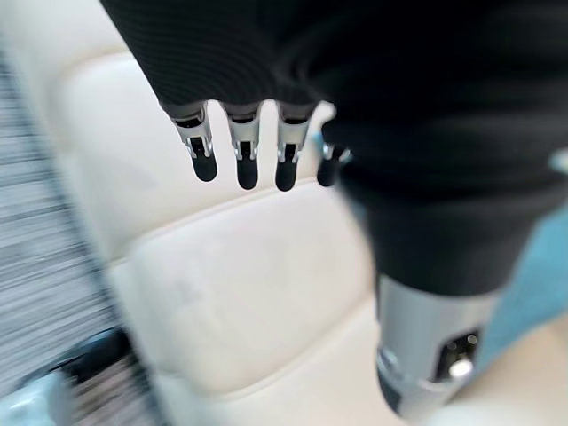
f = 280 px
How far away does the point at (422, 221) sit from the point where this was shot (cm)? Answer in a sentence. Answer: Judging by eye, the point at (422, 221) is 5 centimetres from the camera.
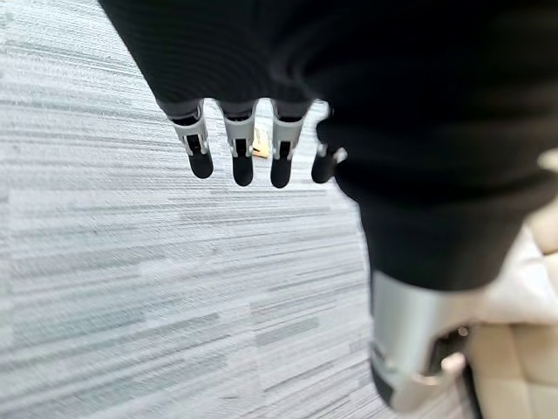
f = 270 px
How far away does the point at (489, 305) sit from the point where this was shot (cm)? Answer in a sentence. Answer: Judging by eye, the point at (489, 305) is 92 centimetres from the camera.
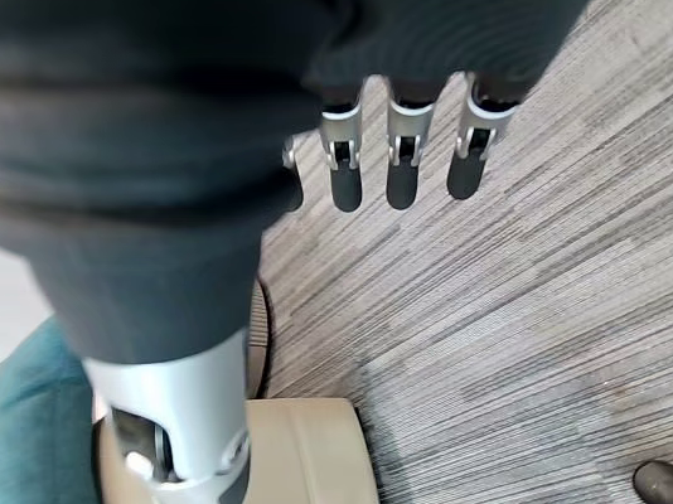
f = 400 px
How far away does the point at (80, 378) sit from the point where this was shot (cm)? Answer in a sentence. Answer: Judging by eye, the point at (80, 378) is 48 centimetres from the camera.
